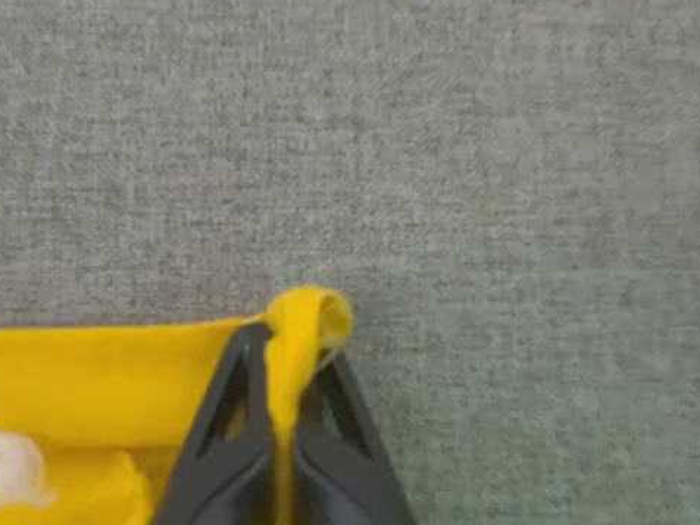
Need depth of pixel (177, 349) from the camera. Give it in centimetres. -> The picture puts pixel (177, 349) at a depth of 9.4 cm.
Seen from the camera, which is farther off, pixel (452, 122) or pixel (15, 336)? -> Between pixel (452, 122) and pixel (15, 336), the greater distance from the camera belongs to pixel (452, 122).
Checking: how far is pixel (434, 513) from pixel (150, 66) in centimetres? -> As the crow flies, pixel (434, 513) to pixel (150, 66) is 7.6 cm.
Pixel (434, 513) is how far from the camera in centimetres? -> From where the picture was taken, pixel (434, 513) is about 9.9 cm away.
